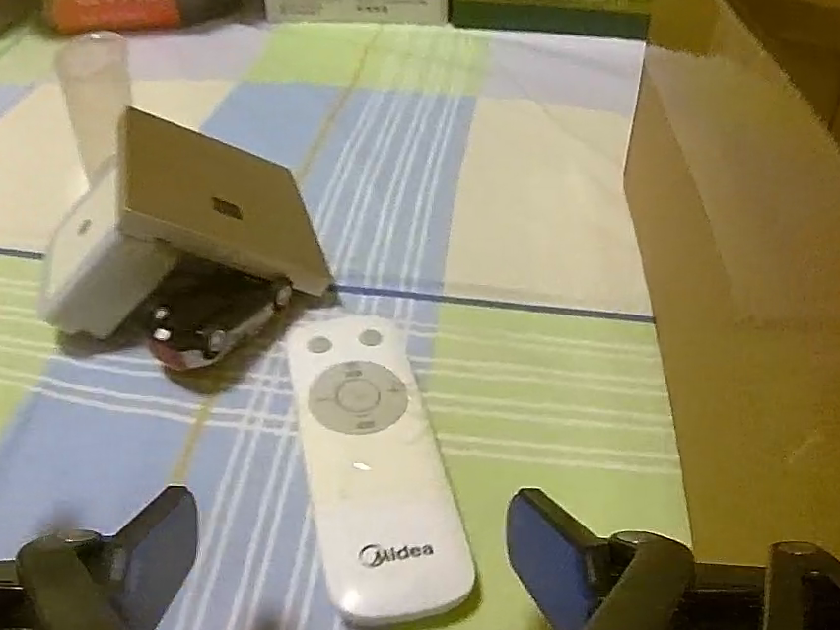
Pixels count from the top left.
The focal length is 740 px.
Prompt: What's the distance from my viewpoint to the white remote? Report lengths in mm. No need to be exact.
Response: 202 millimeters

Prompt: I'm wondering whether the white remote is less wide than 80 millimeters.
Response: yes

